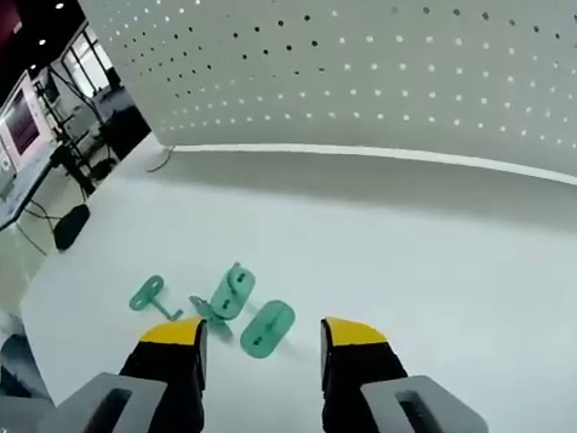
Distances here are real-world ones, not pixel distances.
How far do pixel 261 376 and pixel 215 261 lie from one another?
11.6 centimetres

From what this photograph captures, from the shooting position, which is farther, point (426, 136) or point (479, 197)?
point (426, 136)

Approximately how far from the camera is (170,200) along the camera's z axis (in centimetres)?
31.4

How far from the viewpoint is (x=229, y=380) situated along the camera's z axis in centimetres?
15.4

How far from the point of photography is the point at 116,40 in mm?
237

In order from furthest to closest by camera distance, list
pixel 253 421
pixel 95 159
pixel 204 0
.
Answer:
pixel 95 159, pixel 204 0, pixel 253 421

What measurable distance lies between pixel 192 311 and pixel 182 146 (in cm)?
31.0

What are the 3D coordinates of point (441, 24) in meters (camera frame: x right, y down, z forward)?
(0.124, -0.143, 0.129)

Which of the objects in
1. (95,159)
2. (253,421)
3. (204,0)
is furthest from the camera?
(95,159)

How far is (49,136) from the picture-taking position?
16.33 inches

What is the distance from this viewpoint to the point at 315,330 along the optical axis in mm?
166

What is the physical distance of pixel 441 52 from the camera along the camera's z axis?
0.486 feet

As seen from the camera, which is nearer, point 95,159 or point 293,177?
point 293,177

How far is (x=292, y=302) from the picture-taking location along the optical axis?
0.185 meters

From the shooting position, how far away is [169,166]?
37.7 centimetres

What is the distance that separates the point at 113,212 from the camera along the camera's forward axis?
34.2cm

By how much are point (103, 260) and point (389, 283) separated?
0.334 m

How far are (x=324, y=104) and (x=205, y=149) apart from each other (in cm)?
21.1

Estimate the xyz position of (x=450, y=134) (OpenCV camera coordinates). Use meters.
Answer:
(0.160, -0.076, 0.204)

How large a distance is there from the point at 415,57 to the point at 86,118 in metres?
5.213

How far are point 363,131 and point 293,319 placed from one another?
7.50 inches

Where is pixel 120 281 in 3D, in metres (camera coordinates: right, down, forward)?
(-0.190, 0.079, 0.242)

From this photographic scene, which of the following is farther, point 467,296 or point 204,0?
point 204,0
